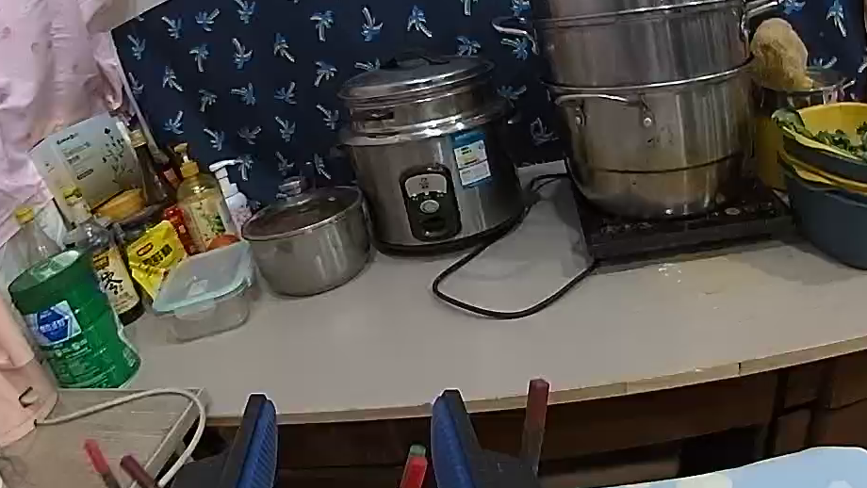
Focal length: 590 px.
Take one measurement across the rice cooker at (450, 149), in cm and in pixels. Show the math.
True size ≈ 22.1 cm
Edge pixels: (352, 164), (506, 141)
Apparent size = √((506 − 352)² + (164 − 141)²) = 156 px
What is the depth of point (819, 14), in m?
0.654
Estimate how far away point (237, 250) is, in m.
0.909
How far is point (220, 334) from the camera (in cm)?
81.0
